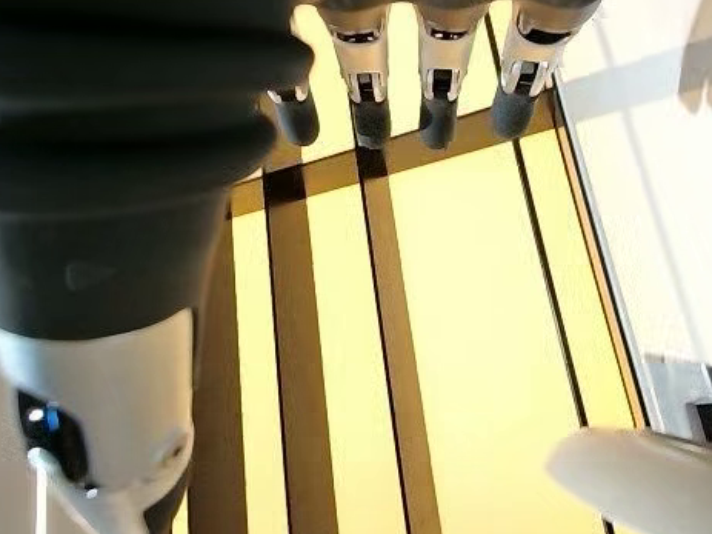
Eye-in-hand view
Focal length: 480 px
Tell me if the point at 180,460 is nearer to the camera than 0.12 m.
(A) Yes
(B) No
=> A
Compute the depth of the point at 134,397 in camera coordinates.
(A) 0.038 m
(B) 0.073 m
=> B
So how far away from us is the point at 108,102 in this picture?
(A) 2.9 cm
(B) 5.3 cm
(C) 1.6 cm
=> B
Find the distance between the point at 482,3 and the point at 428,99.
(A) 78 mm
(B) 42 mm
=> A
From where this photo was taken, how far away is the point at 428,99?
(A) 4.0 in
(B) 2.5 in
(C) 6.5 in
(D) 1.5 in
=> C
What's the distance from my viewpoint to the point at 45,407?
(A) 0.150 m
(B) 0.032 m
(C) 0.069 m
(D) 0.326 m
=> C
